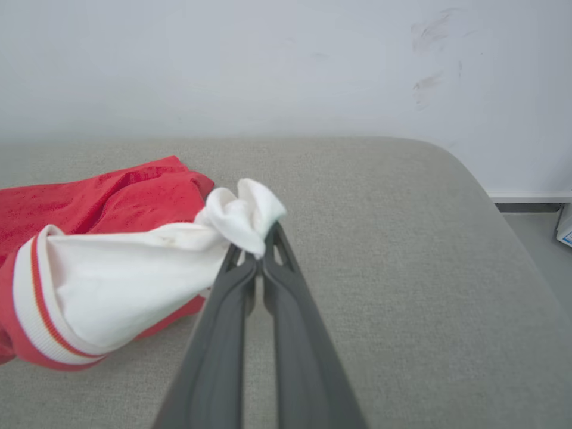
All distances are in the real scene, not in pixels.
### Quick check: how far is point column 160, row 359 from point column 317, row 71? No need to be exact. Spell it out.
Fifty centimetres

### What depth does the camera see point column 5, row 387 at? No need to be exact. Spell it out.
Twenty centimetres

### how far is it point column 246, row 173 to point column 252, row 22
No need to be exact. Spell it out.
Twenty-seven centimetres

### What distance is point column 252, row 22 from the camera at? No need to be exact. Spell it out.
Forty-six centimetres

### What distance is point column 246, row 173 from the camera at? No need to be exact. Spell it out.
Thirty-seven centimetres

### How far away from the viewer does point column 484, row 157 sit? No need to be exact. Spell it out.
Sixty-nine centimetres

